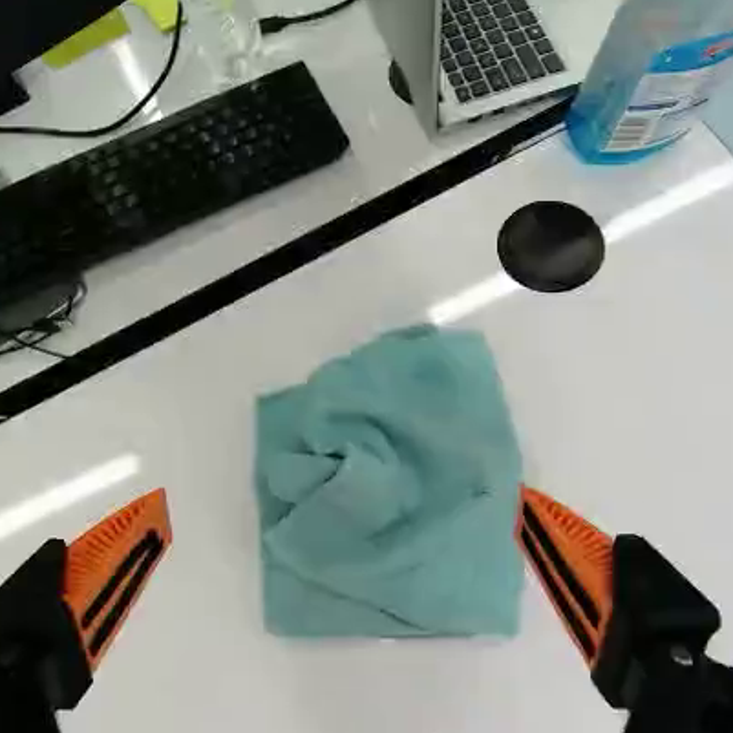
Depth comparison of the towel and the black disc at (549,244): the farther is the black disc.
Looking through the camera, the laptop is about 41.0 centimeters away.
The width across the black disc at (549,244) works out to 9.0 centimeters.
